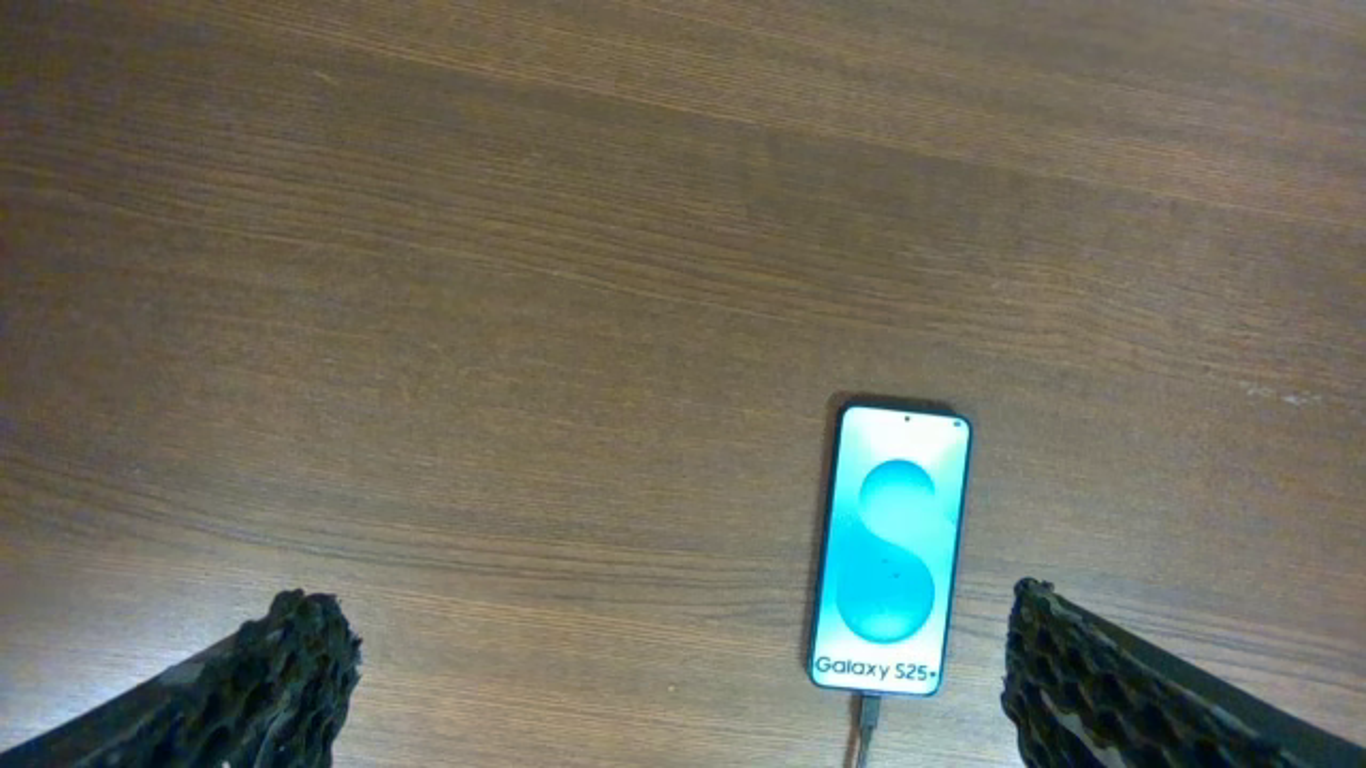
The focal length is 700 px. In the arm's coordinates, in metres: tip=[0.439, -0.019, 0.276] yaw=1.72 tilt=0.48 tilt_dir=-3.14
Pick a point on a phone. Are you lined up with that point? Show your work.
Phone: pixel (903, 444)
Spot straight below the gripper: (641, 457)
Error right in the picture ≈ 0.144 m
Error up in the picture ≈ 0.008 m
Picture right, in the arm's axes = (cos(yaw), sin(yaw)) = (cos(1.72), sin(1.72)) = (-0.149, 0.989)
Picture up, in the arm's axes = (-sin(yaw), cos(yaw)) = (-0.989, -0.149)
Move = error right × picture right + error up × picture up = 0.144 × (-0.149, 0.989) + 0.008 × (-0.989, -0.149) = (-0.029, 0.141) m
New position = tip + move = (0.439, -0.019) + (-0.029, 0.141) = (0.410, 0.122) m
Distance to move = √((-0.029)² + 0.141²) = 0.144 m
Lined up (within 0.02 m)? 0.144 ≥ 0.02, so no
